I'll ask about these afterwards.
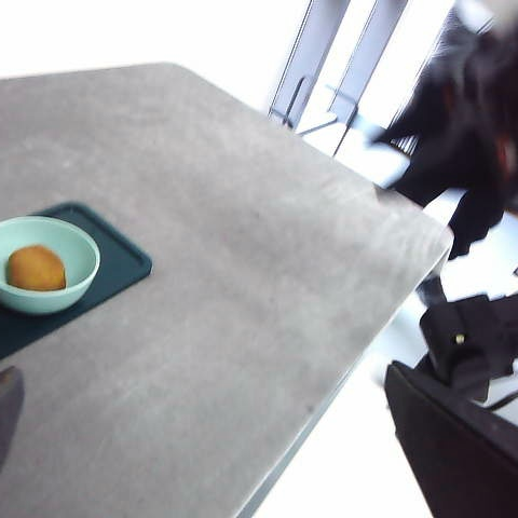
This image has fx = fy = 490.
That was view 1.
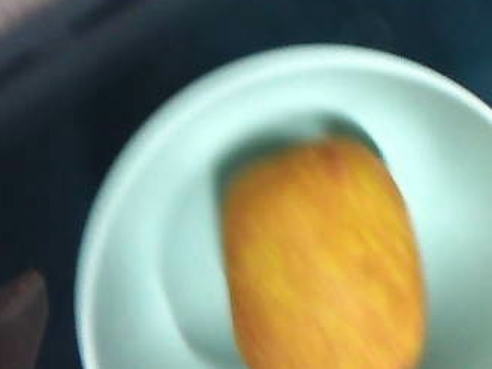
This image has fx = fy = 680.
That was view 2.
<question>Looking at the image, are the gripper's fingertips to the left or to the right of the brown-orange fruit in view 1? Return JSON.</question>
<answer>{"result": "right"}</answer>
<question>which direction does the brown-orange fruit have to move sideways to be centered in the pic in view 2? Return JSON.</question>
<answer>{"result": "left"}</answer>
